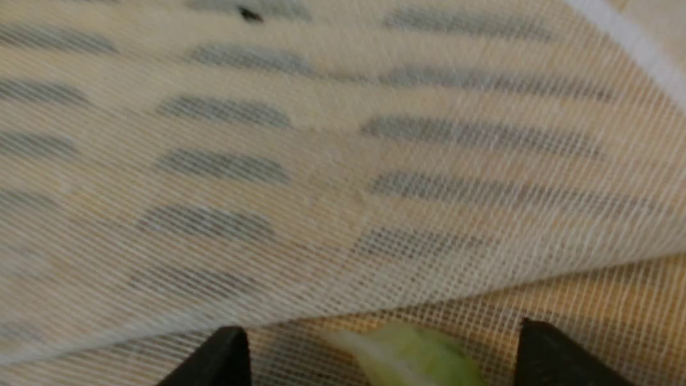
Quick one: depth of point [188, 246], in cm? 13.3cm
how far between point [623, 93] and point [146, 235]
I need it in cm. 11.2cm
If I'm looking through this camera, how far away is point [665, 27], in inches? 5.1in
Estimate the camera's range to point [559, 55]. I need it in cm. 13.6cm
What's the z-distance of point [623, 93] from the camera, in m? 0.132m
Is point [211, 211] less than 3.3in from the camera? no
